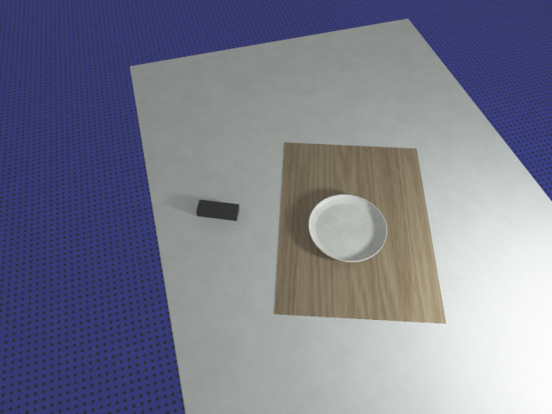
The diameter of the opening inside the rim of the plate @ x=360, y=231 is 0.20m.
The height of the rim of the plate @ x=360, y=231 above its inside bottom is 0.02m.
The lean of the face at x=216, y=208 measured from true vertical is 90 deg.
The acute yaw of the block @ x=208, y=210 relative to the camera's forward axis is 83 deg.
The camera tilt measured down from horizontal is 56 deg.
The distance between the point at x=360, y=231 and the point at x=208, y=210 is 0.41m.
